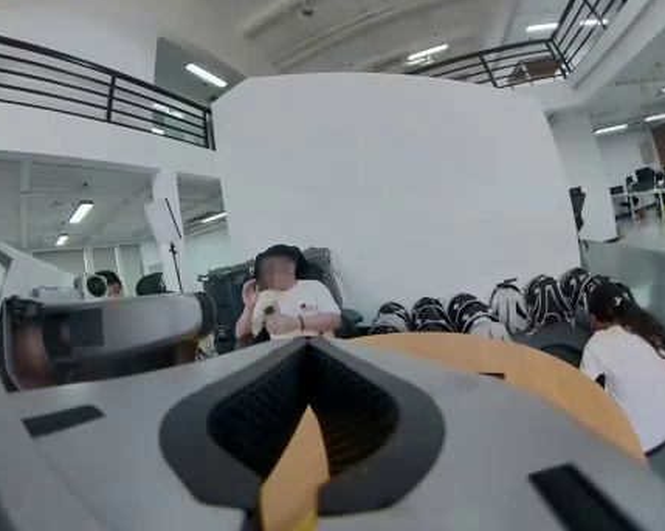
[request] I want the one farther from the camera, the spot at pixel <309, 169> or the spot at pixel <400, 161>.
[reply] The spot at pixel <309, 169>
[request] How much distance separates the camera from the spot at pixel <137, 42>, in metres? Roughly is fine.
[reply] 2.0 metres
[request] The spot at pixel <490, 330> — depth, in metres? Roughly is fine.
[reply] 1.5 metres
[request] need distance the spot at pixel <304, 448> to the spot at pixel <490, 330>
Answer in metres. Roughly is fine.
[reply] 1.5 metres
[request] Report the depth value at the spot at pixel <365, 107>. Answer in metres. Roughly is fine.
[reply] 2.4 metres
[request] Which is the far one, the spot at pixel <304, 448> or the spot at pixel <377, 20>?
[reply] The spot at pixel <377, 20>
